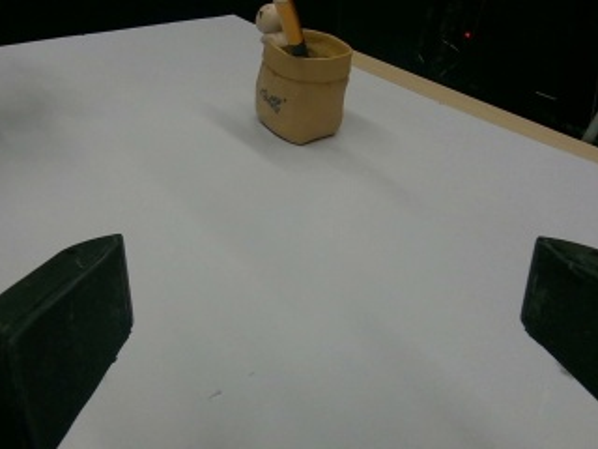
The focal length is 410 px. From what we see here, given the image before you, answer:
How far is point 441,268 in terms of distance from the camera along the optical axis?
25.6 centimetres

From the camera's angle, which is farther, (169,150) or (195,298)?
(169,150)

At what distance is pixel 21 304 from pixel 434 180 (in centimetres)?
31.5

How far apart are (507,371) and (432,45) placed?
1807mm

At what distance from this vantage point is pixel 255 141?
14.15 inches

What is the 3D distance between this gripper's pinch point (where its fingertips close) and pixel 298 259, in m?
0.141

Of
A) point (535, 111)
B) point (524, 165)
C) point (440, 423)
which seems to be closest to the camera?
point (440, 423)

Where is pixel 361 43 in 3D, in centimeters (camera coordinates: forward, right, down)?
(154.2, 23.7, -68.5)

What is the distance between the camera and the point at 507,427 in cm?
18.2

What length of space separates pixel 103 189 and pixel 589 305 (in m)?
0.291

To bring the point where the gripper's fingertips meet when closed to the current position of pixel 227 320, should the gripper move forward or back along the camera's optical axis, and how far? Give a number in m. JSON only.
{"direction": "forward", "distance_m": 0.101}

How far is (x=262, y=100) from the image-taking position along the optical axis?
1.178 feet

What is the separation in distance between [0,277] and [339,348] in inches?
7.49

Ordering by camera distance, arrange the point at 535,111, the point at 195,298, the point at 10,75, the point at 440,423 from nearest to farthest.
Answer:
the point at 440,423, the point at 195,298, the point at 10,75, the point at 535,111

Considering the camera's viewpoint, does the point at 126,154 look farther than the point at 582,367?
Yes

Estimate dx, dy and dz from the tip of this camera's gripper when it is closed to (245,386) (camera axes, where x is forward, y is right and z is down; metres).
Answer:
(0.074, -0.031, 0.068)

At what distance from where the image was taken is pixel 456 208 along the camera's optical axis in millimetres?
305

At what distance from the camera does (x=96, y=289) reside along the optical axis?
7.5 cm

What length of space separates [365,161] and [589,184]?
0.190 meters

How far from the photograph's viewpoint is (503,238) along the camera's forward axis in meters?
0.283

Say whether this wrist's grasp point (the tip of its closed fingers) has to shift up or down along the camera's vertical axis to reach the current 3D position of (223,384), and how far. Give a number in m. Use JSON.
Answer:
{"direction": "down", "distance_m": 0.067}

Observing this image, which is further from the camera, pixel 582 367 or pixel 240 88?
pixel 240 88

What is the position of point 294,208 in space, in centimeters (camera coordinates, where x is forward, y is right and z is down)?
(29.0, -0.4, -1.1)

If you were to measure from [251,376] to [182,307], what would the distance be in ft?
0.182

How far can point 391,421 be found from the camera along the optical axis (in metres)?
0.180

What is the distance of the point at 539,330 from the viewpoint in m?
0.087

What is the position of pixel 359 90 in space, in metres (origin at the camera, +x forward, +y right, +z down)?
(0.463, 0.069, -0.152)
